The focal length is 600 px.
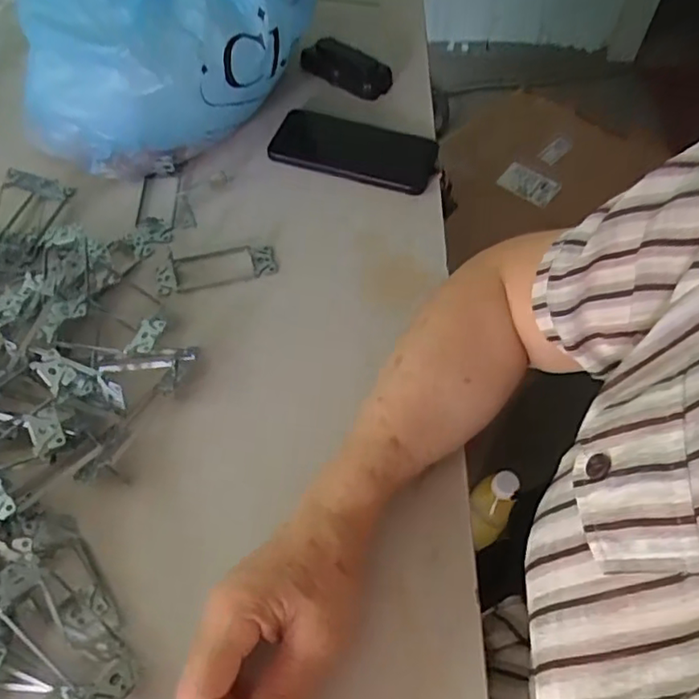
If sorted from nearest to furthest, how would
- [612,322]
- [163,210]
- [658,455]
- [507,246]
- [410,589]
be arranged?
[658,455] → [612,322] → [410,589] → [507,246] → [163,210]

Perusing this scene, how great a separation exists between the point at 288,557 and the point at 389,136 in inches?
18.18

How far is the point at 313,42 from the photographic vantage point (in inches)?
26.79

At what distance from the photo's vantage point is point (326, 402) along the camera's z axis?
1.569 feet

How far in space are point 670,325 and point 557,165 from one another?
1.000 meters

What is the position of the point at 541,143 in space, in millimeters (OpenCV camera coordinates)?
(364, -390, 1135)

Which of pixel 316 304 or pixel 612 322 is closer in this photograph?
pixel 612 322

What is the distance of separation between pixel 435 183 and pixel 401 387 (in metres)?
0.258

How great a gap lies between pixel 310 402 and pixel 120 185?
298mm

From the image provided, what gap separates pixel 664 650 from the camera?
0.237 meters

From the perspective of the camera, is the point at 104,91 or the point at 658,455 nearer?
the point at 658,455

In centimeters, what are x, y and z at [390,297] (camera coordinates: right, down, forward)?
(3.5, -4.5, 52.0)

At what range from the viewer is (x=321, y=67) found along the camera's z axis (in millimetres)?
713

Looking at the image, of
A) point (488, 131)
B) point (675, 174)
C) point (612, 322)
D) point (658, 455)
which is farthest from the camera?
point (488, 131)

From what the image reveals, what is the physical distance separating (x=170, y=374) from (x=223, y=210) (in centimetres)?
19.5

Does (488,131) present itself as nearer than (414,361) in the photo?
No

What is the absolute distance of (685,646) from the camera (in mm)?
230

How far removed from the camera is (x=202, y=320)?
0.508m

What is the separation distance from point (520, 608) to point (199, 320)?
332mm

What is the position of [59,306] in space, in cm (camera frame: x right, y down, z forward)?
(-22.7, -3.4, 47.1)

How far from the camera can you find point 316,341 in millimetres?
504

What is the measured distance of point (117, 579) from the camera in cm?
40.4

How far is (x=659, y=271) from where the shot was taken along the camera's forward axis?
0.308 metres
